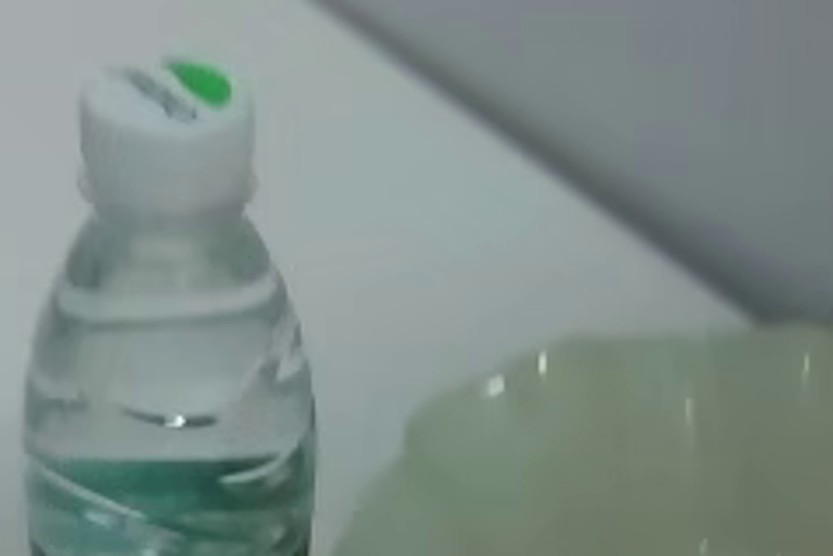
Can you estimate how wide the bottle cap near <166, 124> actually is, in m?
0.030
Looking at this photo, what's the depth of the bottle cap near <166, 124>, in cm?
37.7
